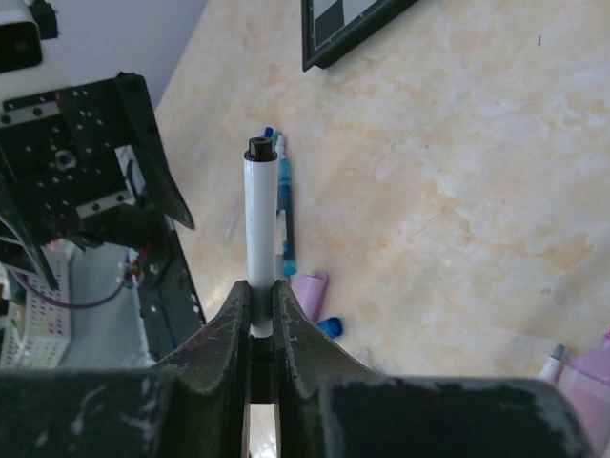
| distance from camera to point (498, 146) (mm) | 251 |
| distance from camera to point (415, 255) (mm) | 275 |
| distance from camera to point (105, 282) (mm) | 711 |
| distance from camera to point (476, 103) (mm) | 269 |
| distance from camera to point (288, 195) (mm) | 383 |
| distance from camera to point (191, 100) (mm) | 627 |
